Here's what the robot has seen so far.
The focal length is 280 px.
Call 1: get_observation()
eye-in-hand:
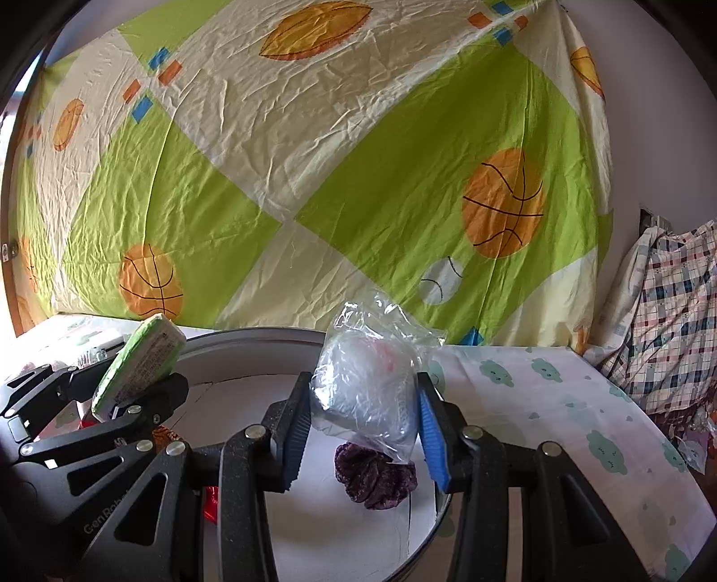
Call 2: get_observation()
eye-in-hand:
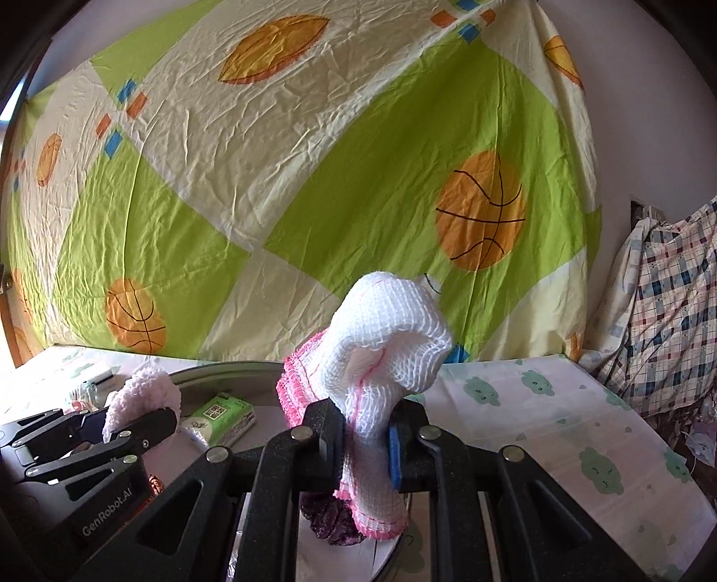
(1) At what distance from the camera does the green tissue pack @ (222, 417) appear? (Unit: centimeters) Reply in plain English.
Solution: Looks like 22.2 cm.
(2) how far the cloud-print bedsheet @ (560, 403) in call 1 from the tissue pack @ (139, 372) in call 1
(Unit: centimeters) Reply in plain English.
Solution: 39.2 cm
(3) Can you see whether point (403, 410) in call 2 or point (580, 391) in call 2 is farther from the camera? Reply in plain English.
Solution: Point (580, 391) in call 2 sits farther back.
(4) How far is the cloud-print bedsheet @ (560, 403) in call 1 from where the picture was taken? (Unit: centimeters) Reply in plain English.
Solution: The cloud-print bedsheet @ (560, 403) in call 1 sits about 25.4 cm away.
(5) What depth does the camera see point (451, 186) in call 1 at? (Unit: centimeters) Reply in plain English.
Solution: Estimated at 32.7 cm.
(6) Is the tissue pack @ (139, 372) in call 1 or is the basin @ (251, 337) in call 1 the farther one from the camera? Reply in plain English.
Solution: That would be the basin.
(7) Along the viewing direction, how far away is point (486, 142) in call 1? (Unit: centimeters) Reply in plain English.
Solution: About 29.8 cm from the camera.
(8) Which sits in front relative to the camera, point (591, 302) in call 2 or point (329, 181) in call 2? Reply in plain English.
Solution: Point (329, 181) in call 2, I think.
